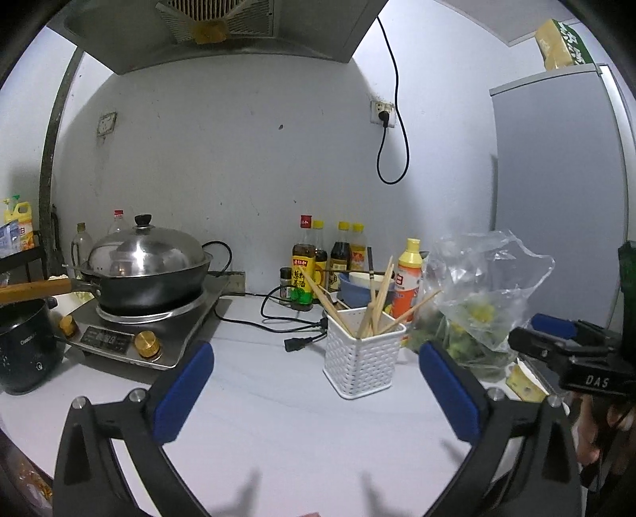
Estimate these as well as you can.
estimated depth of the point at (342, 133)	0.685 m.
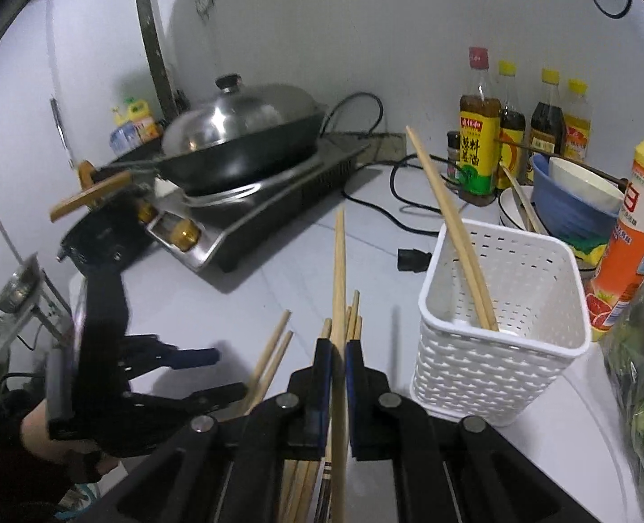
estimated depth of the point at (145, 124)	0.799 m.
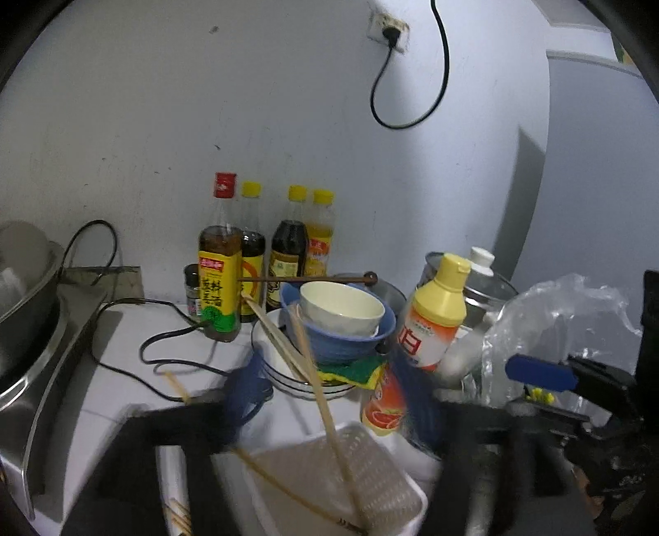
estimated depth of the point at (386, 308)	0.375 m.
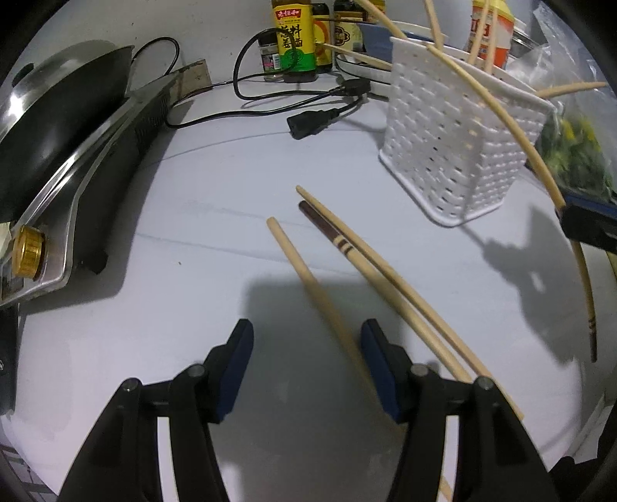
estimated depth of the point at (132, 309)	0.143 m.
